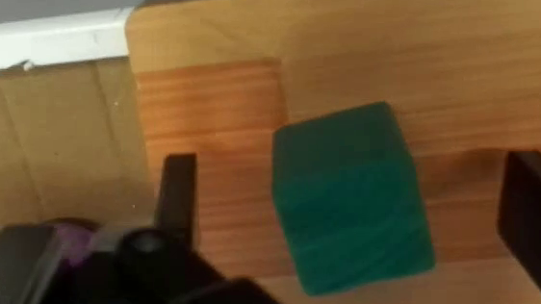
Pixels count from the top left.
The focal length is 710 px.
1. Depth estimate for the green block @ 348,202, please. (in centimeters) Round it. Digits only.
15
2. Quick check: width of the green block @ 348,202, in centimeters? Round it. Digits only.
3
